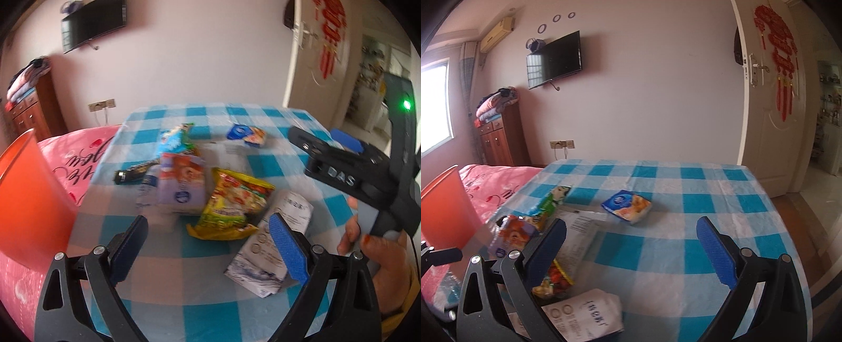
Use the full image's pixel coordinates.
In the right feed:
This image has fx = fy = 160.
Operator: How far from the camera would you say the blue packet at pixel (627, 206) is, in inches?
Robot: 10.1 inches
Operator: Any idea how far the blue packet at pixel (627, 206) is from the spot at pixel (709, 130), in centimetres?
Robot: 124.6 centimetres
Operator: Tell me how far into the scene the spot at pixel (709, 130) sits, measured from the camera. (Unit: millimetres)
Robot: 1231 millimetres
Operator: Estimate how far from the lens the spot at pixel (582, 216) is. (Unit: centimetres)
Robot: 23.0 centimetres
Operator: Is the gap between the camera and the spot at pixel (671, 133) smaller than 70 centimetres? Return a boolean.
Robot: false
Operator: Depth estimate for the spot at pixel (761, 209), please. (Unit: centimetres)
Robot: 22.7 centimetres
